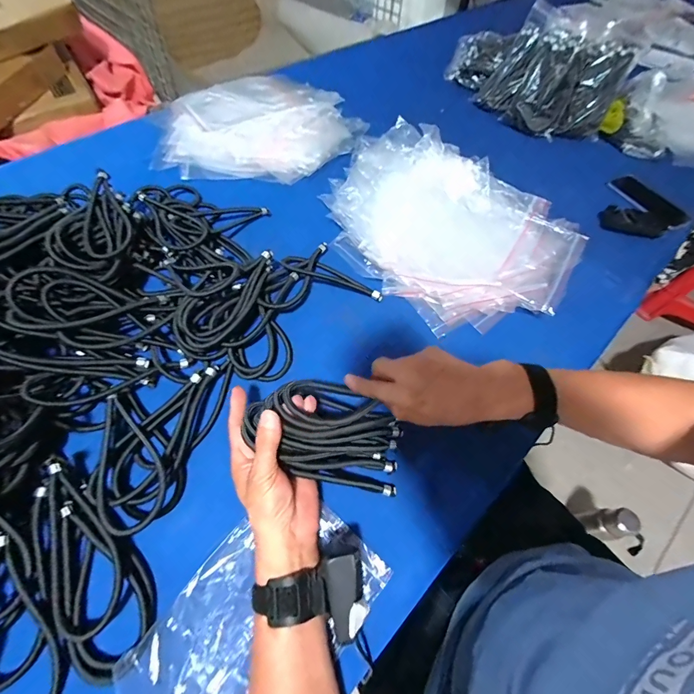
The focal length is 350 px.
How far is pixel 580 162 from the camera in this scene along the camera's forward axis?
0.89m

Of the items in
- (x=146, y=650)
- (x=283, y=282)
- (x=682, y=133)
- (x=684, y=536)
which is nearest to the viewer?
(x=146, y=650)

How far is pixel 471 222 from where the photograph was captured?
573 mm

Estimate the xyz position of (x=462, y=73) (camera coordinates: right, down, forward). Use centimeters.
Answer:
(32.4, -76.6, 98.1)

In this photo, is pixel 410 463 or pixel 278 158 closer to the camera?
pixel 410 463

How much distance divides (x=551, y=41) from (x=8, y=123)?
62.93 inches

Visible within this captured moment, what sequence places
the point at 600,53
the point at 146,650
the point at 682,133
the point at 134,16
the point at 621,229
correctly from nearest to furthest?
the point at 146,650 < the point at 621,229 < the point at 600,53 < the point at 682,133 < the point at 134,16

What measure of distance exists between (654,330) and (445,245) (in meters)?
1.68

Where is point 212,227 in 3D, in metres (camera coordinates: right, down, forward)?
(-0.241, -0.215, 0.629)

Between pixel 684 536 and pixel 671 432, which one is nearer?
pixel 671 432

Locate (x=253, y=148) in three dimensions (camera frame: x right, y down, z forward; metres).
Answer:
(-0.188, -0.396, 0.702)

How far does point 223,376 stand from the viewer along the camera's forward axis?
469 millimetres

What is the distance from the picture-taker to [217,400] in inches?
18.02

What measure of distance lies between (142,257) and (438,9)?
6.863 ft

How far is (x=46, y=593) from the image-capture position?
334 mm

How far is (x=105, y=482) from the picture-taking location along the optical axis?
388 mm

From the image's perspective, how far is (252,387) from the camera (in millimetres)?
480

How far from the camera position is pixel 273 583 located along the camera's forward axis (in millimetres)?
310

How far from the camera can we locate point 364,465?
0.41 metres

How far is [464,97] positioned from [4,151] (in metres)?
1.38

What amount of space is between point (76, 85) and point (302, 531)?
1.67 meters

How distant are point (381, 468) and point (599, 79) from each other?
1.01 m
